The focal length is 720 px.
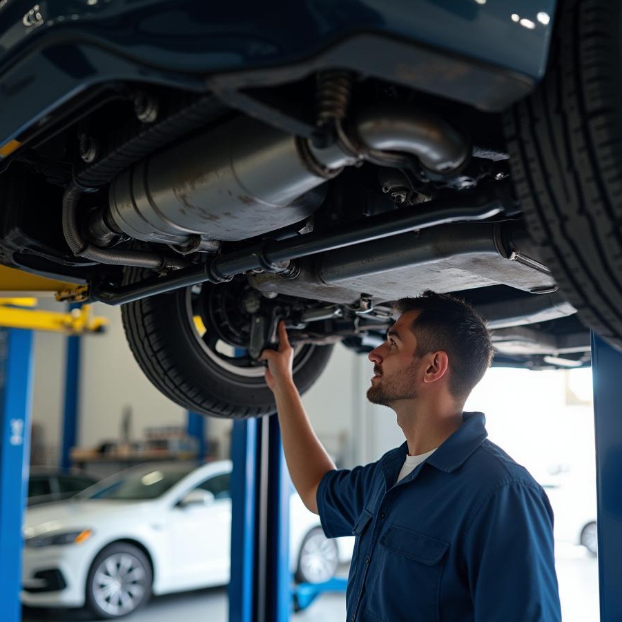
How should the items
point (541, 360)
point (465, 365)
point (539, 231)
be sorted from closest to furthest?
point (539, 231) → point (465, 365) → point (541, 360)

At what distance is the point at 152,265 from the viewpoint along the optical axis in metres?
1.80

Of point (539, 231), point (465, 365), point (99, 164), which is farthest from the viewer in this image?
point (465, 365)

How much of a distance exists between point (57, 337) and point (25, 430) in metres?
12.4

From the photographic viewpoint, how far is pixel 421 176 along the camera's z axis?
1129 millimetres

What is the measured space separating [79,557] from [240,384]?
3554 mm

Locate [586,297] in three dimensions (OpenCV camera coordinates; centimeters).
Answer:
(40, -2, 105)

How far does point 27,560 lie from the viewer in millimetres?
5252

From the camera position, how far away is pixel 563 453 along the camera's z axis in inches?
164

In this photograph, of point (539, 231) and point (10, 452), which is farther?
point (10, 452)

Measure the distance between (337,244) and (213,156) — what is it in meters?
0.30

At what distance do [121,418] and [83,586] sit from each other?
9.96 m

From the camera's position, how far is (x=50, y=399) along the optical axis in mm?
16661

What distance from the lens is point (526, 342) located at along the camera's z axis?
2493mm

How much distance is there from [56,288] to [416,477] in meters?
1.55

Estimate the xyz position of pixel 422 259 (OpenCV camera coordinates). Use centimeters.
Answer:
(23, -11, 148)

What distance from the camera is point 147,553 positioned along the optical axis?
5.61 metres

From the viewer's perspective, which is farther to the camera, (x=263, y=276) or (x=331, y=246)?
(x=263, y=276)

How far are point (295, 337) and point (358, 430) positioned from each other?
815cm

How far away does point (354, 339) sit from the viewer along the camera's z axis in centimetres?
281

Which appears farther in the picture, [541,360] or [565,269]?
[541,360]

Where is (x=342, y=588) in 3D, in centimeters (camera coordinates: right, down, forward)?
(23, 203, 524)

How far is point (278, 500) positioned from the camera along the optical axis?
11.8 feet
